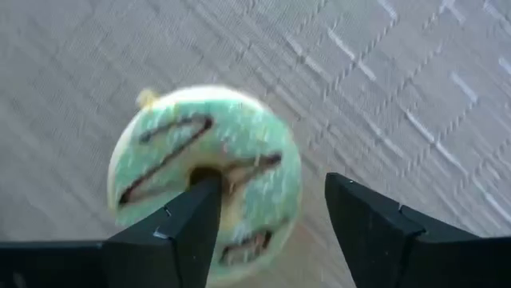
The sideways correction needed to align the end effector with the donut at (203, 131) is 0.030 m to the left.
To line the gripper up with the donut in its own frame, it must move 0.025 m up.
